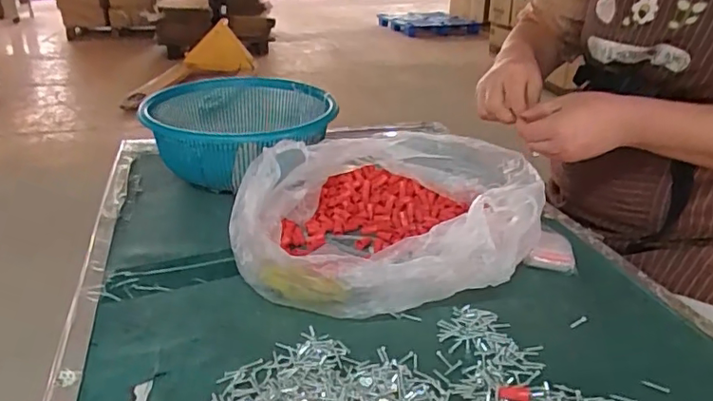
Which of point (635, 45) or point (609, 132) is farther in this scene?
point (635, 45)

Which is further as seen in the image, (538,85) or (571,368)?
(538,85)

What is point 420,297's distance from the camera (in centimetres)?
54.9

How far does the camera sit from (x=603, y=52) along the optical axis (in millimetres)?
794

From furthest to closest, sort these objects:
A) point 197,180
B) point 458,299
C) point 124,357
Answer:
point 197,180
point 458,299
point 124,357

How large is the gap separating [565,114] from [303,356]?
416 mm

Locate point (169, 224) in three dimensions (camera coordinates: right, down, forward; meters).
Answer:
(-0.247, 0.032, 0.727)

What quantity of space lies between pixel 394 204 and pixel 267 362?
0.32 m

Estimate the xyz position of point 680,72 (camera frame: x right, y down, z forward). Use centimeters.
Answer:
(40.9, -16.3, 71.7)

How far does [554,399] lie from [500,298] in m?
0.15

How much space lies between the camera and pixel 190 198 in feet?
2.62

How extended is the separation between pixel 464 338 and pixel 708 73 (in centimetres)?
47.0

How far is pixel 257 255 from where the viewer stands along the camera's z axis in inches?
22.19

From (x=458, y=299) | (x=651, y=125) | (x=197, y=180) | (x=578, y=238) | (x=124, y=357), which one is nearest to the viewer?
(x=124, y=357)

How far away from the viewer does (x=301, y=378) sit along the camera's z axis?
0.47m

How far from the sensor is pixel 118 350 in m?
0.51

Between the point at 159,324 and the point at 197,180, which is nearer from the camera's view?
the point at 159,324

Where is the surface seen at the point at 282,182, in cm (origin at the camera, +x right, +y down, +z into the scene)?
(-9.4, -2.2, 69.8)

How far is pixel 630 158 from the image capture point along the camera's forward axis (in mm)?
767

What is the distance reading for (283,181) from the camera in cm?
70.3

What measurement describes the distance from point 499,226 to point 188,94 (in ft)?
2.22

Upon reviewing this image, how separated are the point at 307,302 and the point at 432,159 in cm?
32.4

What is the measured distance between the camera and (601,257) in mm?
681
